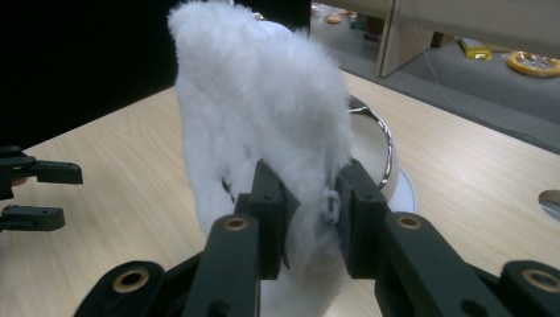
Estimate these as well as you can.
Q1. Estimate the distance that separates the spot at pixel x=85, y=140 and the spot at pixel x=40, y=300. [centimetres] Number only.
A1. 23.8

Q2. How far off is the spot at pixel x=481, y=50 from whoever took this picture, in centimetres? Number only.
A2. 191.5

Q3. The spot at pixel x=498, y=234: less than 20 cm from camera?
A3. no

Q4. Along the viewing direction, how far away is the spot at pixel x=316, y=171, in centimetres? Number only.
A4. 8.7

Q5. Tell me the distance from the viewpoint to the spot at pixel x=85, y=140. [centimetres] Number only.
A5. 42.2

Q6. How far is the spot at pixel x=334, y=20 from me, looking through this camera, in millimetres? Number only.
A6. 2510

